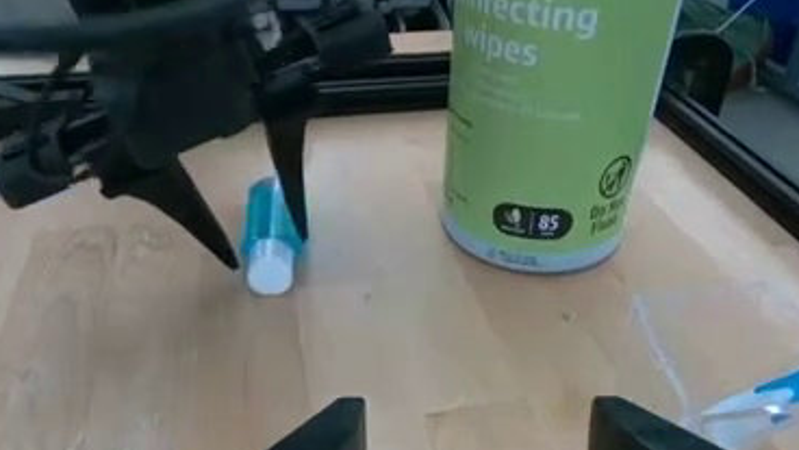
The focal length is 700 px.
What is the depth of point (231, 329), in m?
0.344
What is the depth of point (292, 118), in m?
0.318
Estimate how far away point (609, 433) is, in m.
0.097
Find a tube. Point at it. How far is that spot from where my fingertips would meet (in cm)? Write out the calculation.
Where the fingertips would meet: at (477, 422), depth: about 10.9 cm
Tube: at (272, 235), depth: about 36.8 cm
Ahead = object depth - fingertip depth = 36.8 - 10.9 = 25.9 cm
Right of the fingertips: about -8.2 cm
Down from the fingertips: about -5.4 cm
Total distance = sqrt(ahead^2 + right^2 + down^2) = sqrt(25.9^2 + (-8.2)^2 + (-5.4)^2) = 27.7 cm
